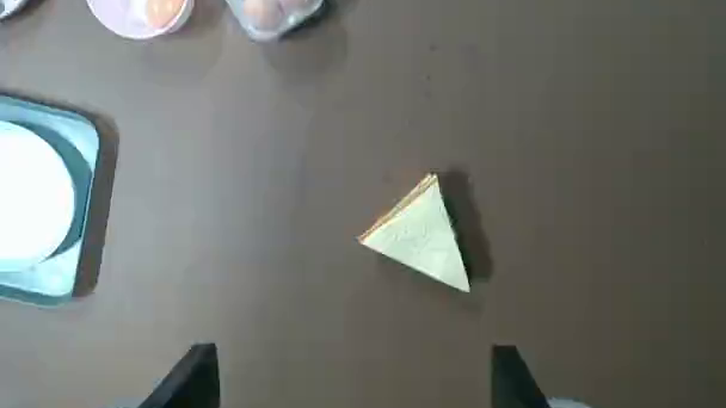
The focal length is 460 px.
Could you estimate how far the sandwich @ [418, 234] is from the fingertips of the gripper?
[A] 33in
[B] 49in
[C] 23in
[D] 15in
[D]
